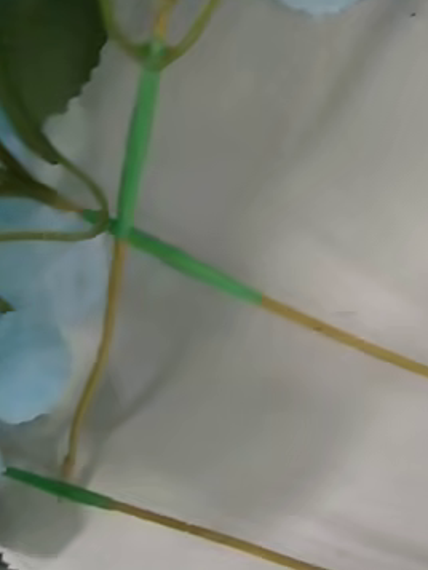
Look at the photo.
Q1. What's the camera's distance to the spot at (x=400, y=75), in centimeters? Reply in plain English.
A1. The spot at (x=400, y=75) appears at a camera distance of 14.5 cm.

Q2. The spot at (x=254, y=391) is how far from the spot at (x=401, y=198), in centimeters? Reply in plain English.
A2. The vector from the spot at (x=401, y=198) to the spot at (x=254, y=391) has a length of 7.8 cm.

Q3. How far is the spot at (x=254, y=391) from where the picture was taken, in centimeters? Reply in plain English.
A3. Along the camera's viewing axis, the spot at (x=254, y=391) is 19.9 cm out.

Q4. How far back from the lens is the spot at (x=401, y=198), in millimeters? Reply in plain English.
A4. The range from the camera to the spot at (x=401, y=198) is 157 mm.

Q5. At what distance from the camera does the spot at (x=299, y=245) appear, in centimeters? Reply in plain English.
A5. The spot at (x=299, y=245) is at a depth of 17.3 cm.

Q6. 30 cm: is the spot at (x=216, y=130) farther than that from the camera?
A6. nope

